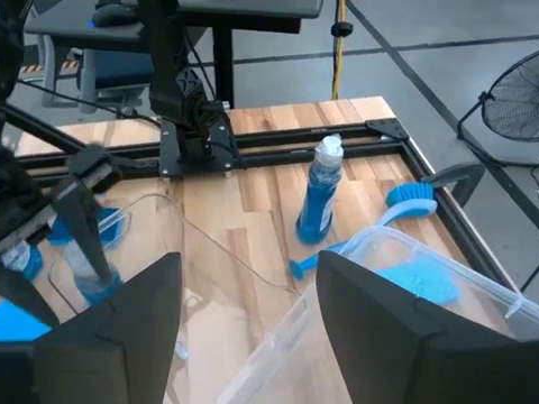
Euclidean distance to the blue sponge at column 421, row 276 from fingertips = 44.8 centimetres
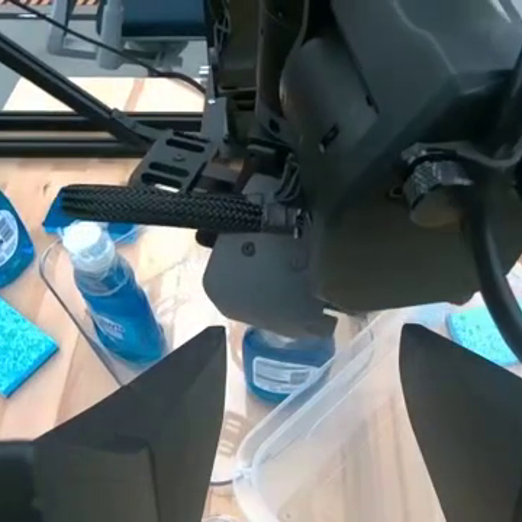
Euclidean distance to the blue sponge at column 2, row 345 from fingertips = 43.2 centimetres
